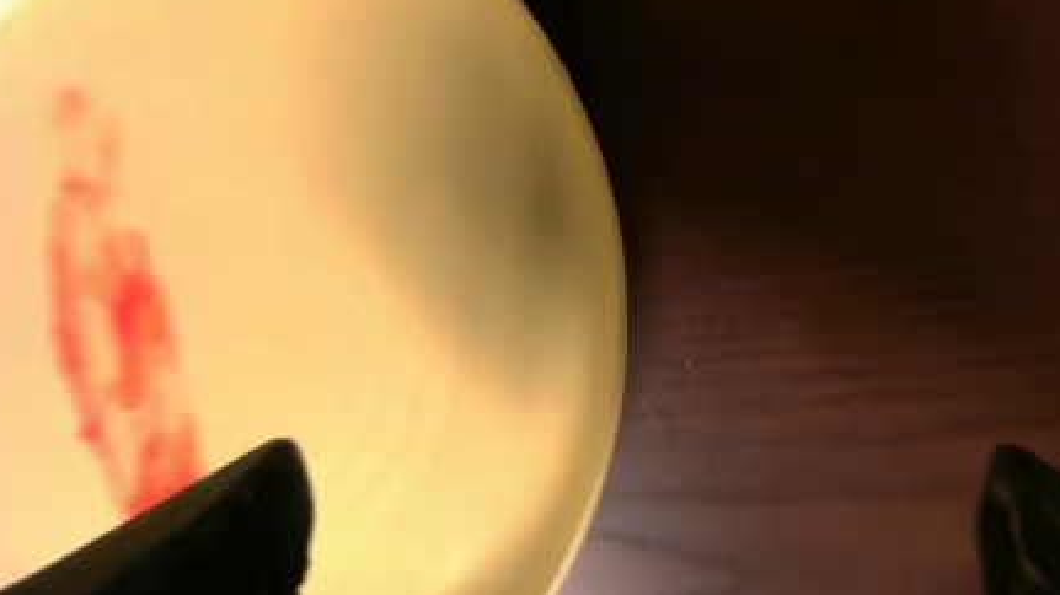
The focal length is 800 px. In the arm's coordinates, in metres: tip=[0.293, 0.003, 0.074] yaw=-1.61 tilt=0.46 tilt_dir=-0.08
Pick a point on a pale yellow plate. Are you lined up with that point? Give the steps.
Pale yellow plate: pixel (234, 212)
Where the gripper would land: (629, 420)
Gap right in the image ≈ -0.082 m
Gap up in the image ≈ 0.039 m
Image right, in the arm's axes = (cos(yaw), sin(yaw)) = (cos(-1.61), sin(-1.61)) = (-0.039, -0.999)
Image up, in the arm's axes = (-sin(yaw), cos(yaw)) = (0.999, -0.039)
Move = gap right · image right + gap up · image up = -0.082 · (-0.039, -0.999) + 0.039 · (0.999, -0.039) = (0.042, 0.080) m
Goal = tip + move = (0.293, 0.003) + (0.042, 0.080) = (0.335, 0.083) m
Distance to move = √(0.042² + 0.080²) = 0.090 m
Lined up (within 0.02 m)? 0.090 ≥ 0.02, so no
